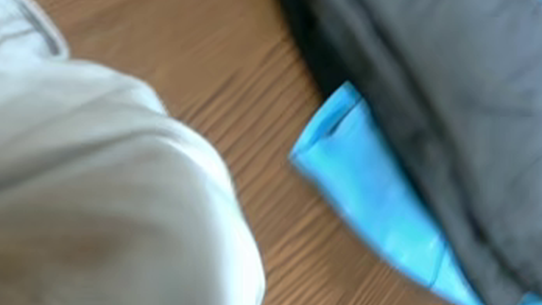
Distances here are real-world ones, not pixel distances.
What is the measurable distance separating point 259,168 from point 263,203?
27 mm

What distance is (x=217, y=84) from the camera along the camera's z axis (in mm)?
402

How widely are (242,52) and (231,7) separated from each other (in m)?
0.040

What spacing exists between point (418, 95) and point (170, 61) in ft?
0.680

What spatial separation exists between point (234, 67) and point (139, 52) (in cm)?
8.0

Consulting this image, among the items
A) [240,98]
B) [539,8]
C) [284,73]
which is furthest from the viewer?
[539,8]

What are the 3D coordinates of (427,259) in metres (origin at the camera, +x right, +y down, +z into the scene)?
(0.132, 0.093, 0.456)

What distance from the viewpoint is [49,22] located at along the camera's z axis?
0.333m

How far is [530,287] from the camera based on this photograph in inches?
17.99

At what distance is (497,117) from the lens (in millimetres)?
453

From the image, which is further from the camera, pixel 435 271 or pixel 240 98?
pixel 435 271

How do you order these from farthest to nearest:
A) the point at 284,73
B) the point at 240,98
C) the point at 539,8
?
the point at 539,8
the point at 284,73
the point at 240,98

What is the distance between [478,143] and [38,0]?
364 millimetres

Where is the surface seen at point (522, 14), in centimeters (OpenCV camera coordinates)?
(20.7, -11.4, 47.7)

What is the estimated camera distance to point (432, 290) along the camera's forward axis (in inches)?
18.43

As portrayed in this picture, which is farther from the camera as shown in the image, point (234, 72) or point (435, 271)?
point (435, 271)

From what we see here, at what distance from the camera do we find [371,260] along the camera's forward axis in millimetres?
441

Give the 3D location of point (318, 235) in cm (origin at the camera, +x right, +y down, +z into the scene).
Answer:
(3.7, 6.8, 41.8)

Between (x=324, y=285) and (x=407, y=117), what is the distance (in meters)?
0.153

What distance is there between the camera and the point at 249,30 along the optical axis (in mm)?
434

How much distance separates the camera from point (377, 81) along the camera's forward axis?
0.437 m

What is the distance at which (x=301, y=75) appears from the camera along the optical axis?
1.482 feet
